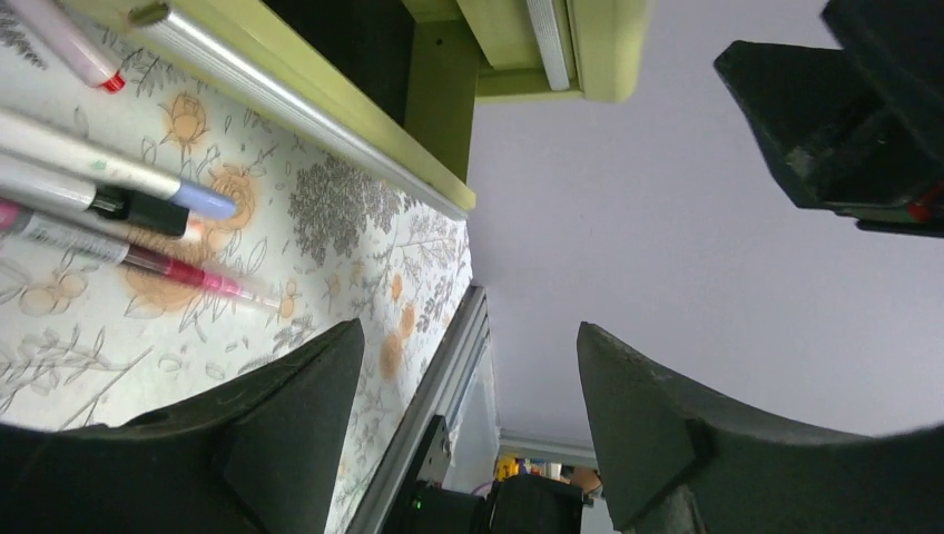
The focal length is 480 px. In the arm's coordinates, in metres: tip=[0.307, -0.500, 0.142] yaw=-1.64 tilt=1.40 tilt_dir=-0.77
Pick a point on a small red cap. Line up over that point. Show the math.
Small red cap: pixel (112, 86)
Where the gripper would land: (149, 317)
Offset right in the picture ≈ -0.021 m
Offset up in the picture ≈ 0.080 m
Picture right, in the arm's axes = (cos(yaw), sin(yaw)) = (cos(-1.64), sin(-1.64)) = (-0.069, -0.998)
Picture up, in the arm's axes = (-sin(yaw), cos(yaw)) = (0.998, -0.069)
Move = offset right · picture right + offset up · picture up = -0.021 · (-0.069, -0.998) + 0.080 · (0.998, -0.069) = (0.081, 0.015) m
New position = tip + move = (0.307, -0.500) + (0.081, 0.015) = (0.388, -0.485) m
Length of the move = √(0.081² + 0.015²) = 0.082 m
Lined up before the move (within 0.02 m)? 0.082 ≥ 0.02, so no
